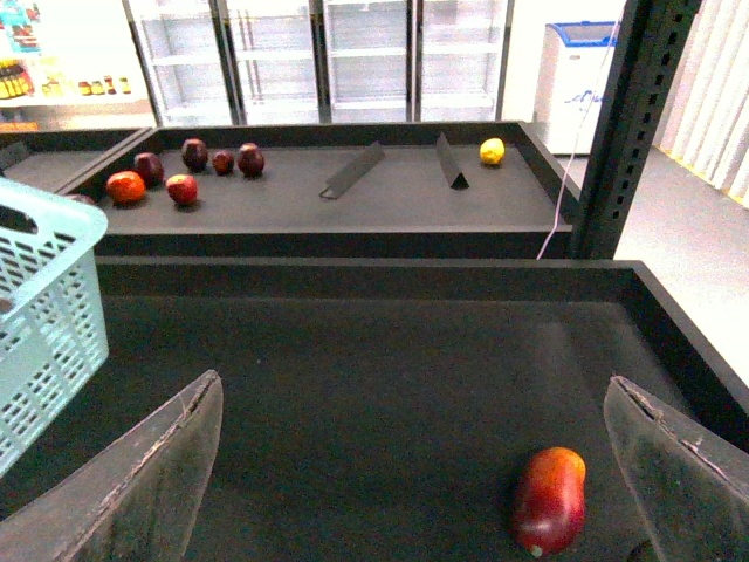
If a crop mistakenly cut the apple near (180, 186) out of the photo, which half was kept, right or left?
right
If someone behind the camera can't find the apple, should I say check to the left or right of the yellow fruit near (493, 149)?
left
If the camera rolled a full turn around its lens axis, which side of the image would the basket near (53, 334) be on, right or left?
left
